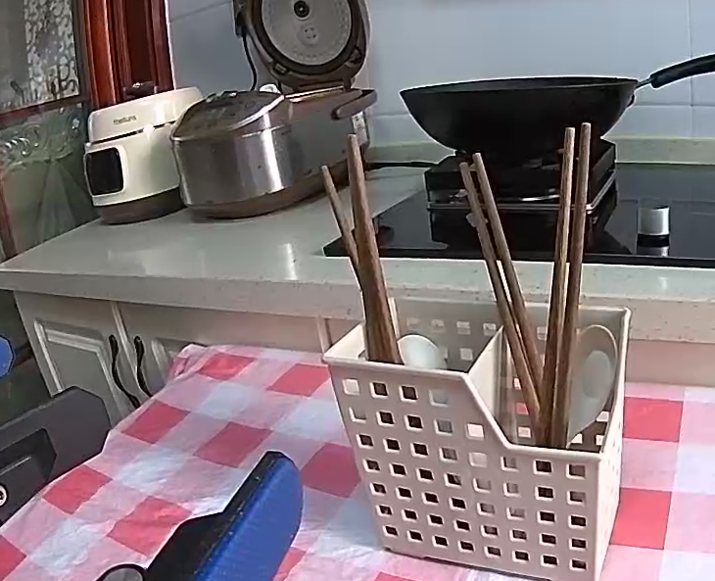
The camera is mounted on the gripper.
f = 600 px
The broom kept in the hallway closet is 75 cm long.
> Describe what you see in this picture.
A kitchen scene shows a white holder with wooden chopsticks on a red and white checked cloth, with a counter behind it holding cooking appliances and a pan on a stove.
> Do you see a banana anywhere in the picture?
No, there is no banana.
> pixel x=26, y=233 further than 29 inches from cam
Reply YES or NO.
YES.
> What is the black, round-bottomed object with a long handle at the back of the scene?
It is a wok.
> Taking depth into account, what's the distance between the white spoon at x=597, y=374 and pixel x=101, y=266? Say it as you would aloud.
Thirty inches.
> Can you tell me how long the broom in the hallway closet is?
The broom in the hallway closet is 75 cm long.
